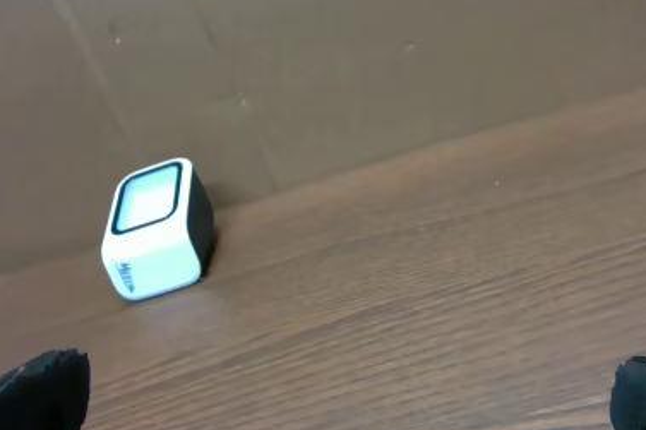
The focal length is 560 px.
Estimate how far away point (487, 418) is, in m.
0.298
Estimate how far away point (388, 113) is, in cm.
62.2
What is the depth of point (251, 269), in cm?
52.5
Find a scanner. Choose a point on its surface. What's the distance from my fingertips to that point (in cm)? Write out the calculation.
Where the fingertips would meet: at (348, 383), depth: about 9.5 cm
Scanner: at (158, 232), depth: about 52.0 cm
Forward = object depth - fingertip depth = 52.0 - 9.5 = 42.5 cm
Right of the fingertips: about -17.9 cm
Down from the fingertips: about 1.5 cm
Distance = sqrt(forward^2 + right^2 + down^2) = sqrt(42.5^2 + (-17.9)^2 + 1.5^2) = 46.1 cm
